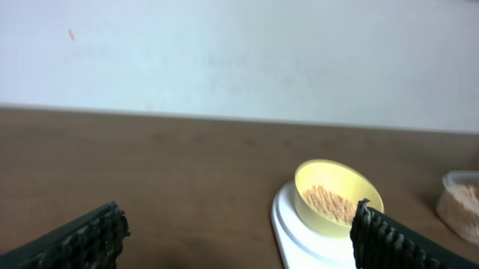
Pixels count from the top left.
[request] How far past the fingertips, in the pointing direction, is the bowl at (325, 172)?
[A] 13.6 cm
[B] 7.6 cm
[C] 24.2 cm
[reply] [C] 24.2 cm
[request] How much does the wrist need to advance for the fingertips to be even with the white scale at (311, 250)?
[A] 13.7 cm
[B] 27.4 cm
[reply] [A] 13.7 cm
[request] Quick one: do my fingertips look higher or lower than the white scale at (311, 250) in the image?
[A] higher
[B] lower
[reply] [A] higher
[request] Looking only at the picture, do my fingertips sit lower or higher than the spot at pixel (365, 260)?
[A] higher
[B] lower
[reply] [A] higher
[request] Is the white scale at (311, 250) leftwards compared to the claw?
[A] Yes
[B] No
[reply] [B] No
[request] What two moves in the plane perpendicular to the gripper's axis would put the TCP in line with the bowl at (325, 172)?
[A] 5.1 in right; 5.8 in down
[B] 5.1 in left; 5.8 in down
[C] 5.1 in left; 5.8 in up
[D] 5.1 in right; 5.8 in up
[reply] [A] 5.1 in right; 5.8 in down
